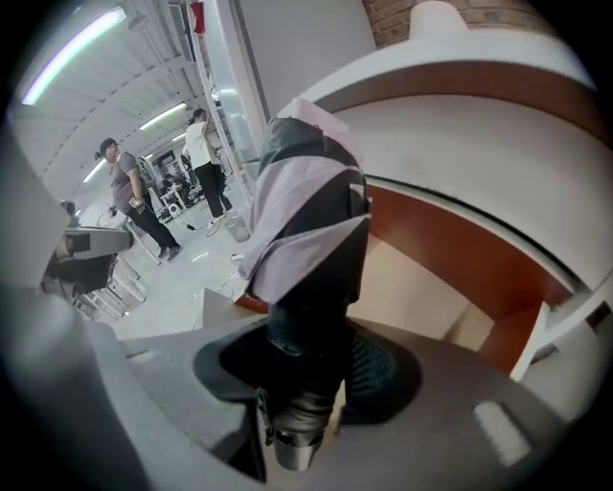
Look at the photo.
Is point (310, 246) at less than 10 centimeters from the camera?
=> yes
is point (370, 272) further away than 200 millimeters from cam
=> yes
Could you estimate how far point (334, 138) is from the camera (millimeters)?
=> 63
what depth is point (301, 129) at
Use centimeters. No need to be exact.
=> 6
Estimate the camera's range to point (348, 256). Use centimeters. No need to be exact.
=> 6
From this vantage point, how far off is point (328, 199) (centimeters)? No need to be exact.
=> 6
